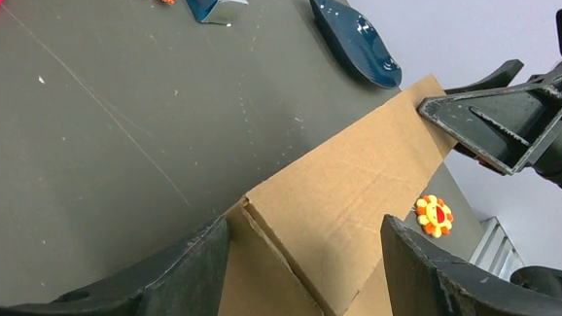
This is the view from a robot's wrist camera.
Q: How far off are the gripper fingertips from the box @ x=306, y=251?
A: 1.0 cm
